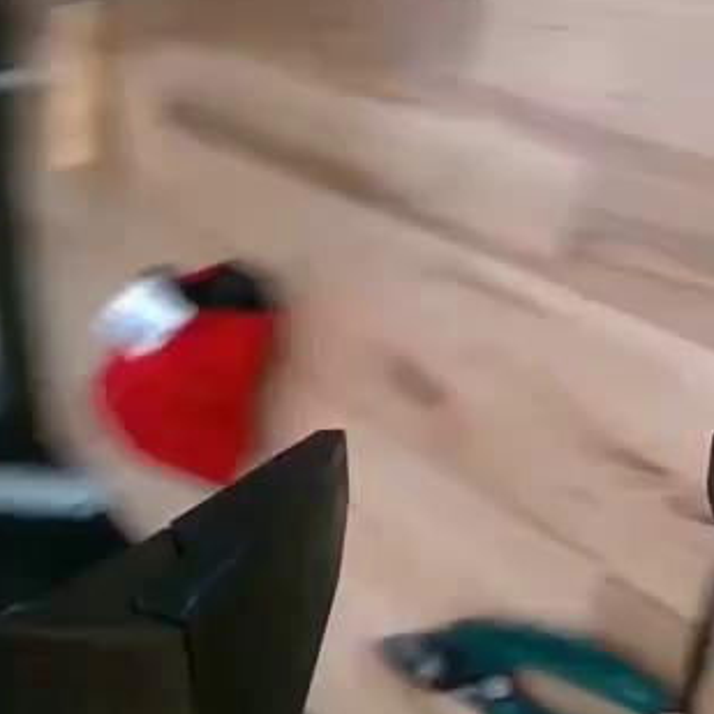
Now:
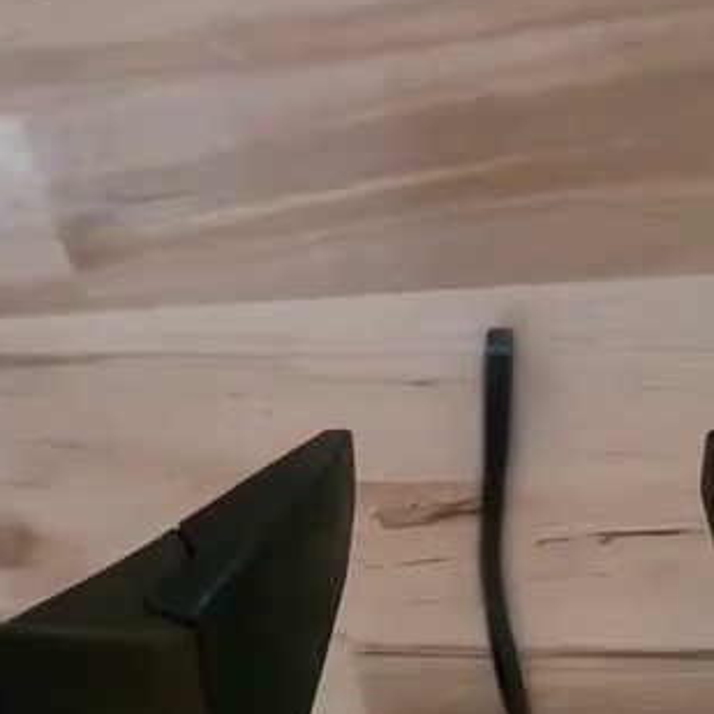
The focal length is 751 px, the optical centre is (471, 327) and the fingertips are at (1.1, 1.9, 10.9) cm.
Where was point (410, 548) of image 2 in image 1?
[677, 531]
